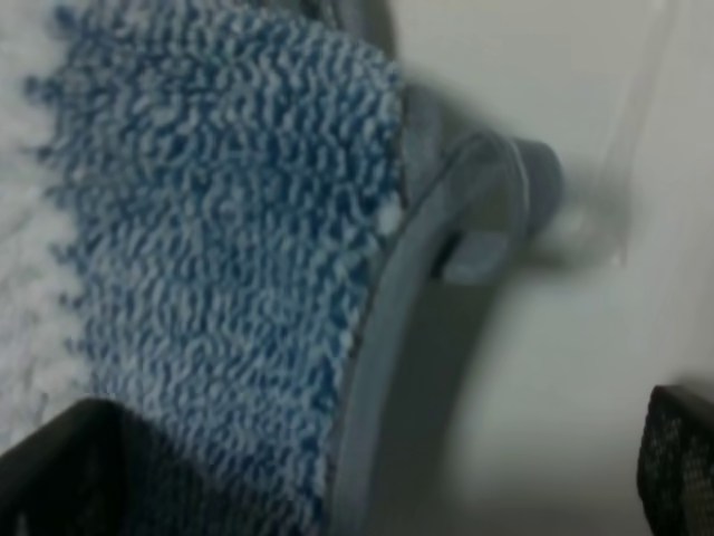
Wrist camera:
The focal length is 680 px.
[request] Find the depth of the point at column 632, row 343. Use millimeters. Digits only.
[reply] 133
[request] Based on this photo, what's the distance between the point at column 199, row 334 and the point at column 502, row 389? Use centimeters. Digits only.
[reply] 6.5
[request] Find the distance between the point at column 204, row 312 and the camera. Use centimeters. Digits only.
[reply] 10.0
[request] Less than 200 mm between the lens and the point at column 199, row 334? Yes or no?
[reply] yes
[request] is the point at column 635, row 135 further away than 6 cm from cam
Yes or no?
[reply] yes
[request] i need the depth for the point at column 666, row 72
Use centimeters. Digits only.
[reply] 12.3
